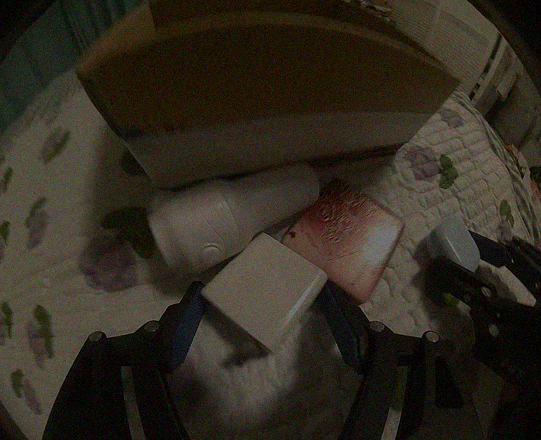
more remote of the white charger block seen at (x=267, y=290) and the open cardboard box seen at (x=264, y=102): white charger block
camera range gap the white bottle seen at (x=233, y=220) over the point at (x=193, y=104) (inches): 1.3
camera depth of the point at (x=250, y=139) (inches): 3.6
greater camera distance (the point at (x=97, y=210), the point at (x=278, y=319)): point at (x=97, y=210)
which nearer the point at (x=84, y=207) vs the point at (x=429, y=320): point at (x=429, y=320)
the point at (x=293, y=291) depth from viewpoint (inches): 3.8
